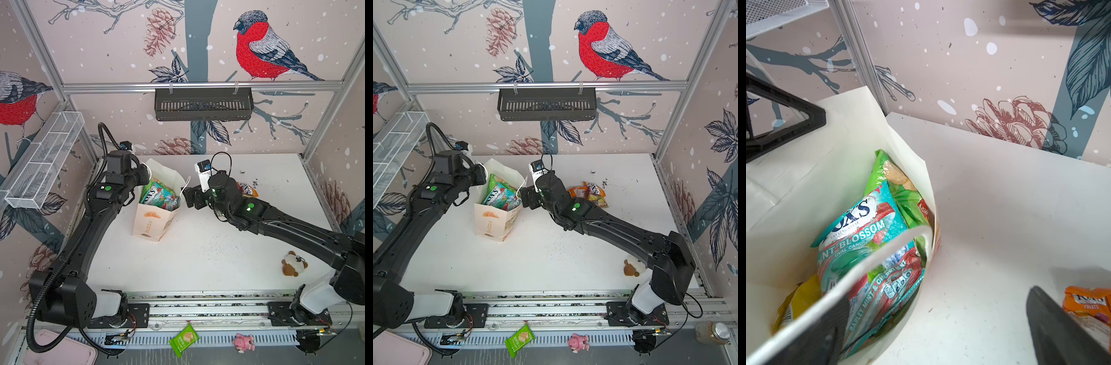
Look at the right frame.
Required end-effector translation to the yellow packet seen at (798, 300)?
(A) 153 mm to the left / 127 mm down / 86 mm forward (B) 153 mm to the right / 127 mm up / 86 mm forward (C) 153 mm to the right / 127 mm down / 86 mm forward (D) 153 mm to the left / 127 mm up / 86 mm forward
Answer: A
Find the left/right offset of the teal packet seen at (865, 241) relative to the tips of the gripper.
(A) 85 mm to the left (B) 85 mm to the right
Answer: A
Camera-to-green packet seen at (897, 183) range?
(A) 149 mm (B) 534 mm (C) 282 mm
Answer: C
Is the gripper pointing at the green packet seen at (897, 183) tightly enough, meaning within 40 mm?
(A) No (B) Yes
Answer: A
